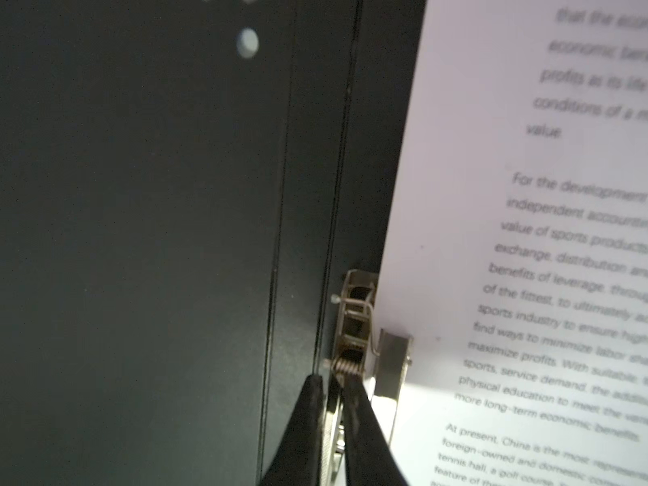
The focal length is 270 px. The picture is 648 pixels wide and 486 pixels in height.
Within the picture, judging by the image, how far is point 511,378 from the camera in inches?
3.64

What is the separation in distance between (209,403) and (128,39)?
0.142 metres

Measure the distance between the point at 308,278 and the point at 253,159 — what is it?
0.046 m

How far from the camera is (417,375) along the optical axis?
98mm

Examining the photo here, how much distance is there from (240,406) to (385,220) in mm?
101

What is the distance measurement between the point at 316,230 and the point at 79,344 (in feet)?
0.430

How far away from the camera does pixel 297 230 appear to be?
99 millimetres

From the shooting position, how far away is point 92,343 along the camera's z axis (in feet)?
0.440

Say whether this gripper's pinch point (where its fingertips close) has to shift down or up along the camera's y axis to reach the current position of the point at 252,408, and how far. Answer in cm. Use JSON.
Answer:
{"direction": "down", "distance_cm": 2.1}

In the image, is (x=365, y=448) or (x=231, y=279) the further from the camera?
(x=231, y=279)

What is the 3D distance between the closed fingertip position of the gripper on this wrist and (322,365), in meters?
0.014

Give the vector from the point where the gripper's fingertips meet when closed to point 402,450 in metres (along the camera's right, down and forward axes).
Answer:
(0.028, 0.028, 0.011)

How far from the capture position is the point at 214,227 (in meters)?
0.108

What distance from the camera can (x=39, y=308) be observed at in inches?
5.37

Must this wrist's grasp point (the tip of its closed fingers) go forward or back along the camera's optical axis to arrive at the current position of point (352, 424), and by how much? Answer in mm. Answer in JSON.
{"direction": "back", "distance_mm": 25}

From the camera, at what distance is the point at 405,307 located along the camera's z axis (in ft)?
0.308

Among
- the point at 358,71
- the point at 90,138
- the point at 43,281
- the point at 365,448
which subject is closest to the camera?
the point at 365,448

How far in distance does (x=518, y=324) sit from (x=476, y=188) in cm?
4.4

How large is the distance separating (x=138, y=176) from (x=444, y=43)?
0.118 metres

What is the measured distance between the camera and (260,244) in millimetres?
105

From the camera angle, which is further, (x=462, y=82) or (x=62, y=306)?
(x=62, y=306)

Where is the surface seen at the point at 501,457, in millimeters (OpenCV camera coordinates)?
(66, 74, 99)

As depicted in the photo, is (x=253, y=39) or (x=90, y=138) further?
(x=90, y=138)

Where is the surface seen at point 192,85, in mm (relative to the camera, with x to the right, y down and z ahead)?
(-47, -53, 98)

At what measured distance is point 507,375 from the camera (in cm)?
9.2

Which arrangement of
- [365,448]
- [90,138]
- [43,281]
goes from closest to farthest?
[365,448]
[90,138]
[43,281]

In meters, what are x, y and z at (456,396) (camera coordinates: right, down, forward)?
(0.048, 0.052, 0.098)
